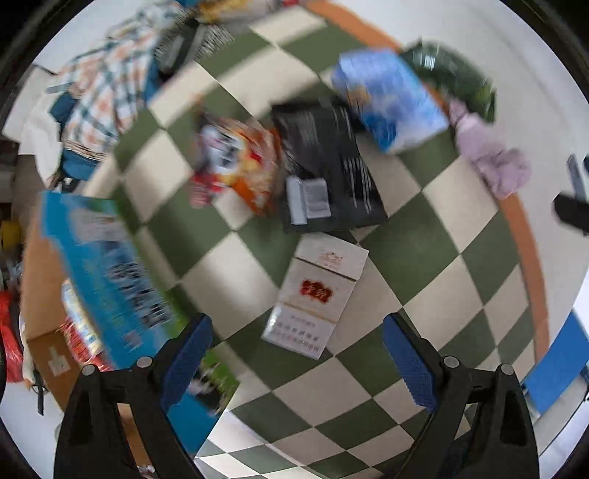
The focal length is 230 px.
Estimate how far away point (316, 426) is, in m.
0.198
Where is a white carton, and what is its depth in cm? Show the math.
Location: (317, 295)
Opposite edges: (283, 281), (344, 306)
Apparent span = √((344 − 283)² + (306 − 281)²) = 66 px
Physical span ≈ 5.7 cm
Distance from the camera = focal length × physical span / apparent span = 230 × 5.7 / 66 = 19.9 cm
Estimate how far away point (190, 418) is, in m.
0.132
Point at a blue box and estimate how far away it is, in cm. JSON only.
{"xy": [107, 273], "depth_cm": 15.3}
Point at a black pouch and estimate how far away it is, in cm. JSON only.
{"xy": [328, 166], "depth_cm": 17.3}
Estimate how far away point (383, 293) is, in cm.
18.4
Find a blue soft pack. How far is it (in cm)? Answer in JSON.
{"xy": [390, 100], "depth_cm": 13.6}
